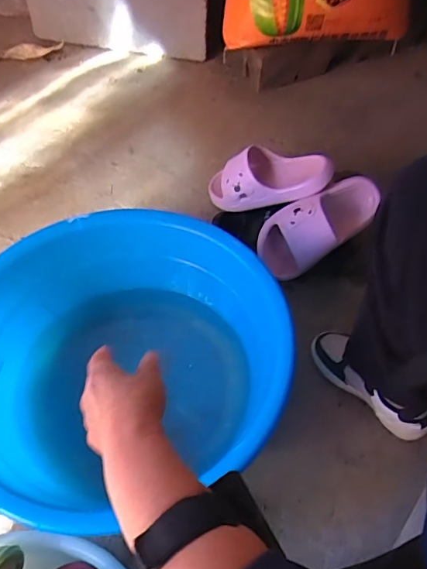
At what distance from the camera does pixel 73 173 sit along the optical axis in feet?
3.465

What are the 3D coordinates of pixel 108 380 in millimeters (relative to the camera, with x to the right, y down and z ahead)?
(-78, 73, 352)

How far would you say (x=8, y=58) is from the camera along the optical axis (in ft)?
4.144

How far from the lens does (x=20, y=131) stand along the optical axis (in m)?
1.138

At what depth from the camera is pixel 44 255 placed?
0.728 metres

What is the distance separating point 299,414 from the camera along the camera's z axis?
71.8 cm

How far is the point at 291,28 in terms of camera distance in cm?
113.4

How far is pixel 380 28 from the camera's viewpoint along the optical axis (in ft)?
3.937

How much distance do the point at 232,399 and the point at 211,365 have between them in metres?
0.065

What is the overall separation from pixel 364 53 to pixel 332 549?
1240 mm

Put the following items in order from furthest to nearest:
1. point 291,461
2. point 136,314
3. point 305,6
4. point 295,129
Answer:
1. point 295,129
2. point 305,6
3. point 136,314
4. point 291,461

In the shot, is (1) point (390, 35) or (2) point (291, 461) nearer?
(2) point (291, 461)

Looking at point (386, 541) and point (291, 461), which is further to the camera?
point (291, 461)

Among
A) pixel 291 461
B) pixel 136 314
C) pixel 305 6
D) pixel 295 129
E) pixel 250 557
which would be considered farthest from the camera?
pixel 295 129

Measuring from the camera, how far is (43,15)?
1.310 meters

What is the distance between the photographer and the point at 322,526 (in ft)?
2.055

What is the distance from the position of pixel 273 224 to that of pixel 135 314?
285mm

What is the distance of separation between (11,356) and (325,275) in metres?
0.544

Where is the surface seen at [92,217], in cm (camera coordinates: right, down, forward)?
(-17.9, -9.8, 73.3)

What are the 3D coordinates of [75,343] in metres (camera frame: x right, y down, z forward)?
(-0.231, 0.101, 0.802)

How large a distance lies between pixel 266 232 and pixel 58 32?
0.911 meters

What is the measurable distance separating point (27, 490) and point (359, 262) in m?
0.652

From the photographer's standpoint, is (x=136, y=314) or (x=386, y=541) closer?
(x=386, y=541)
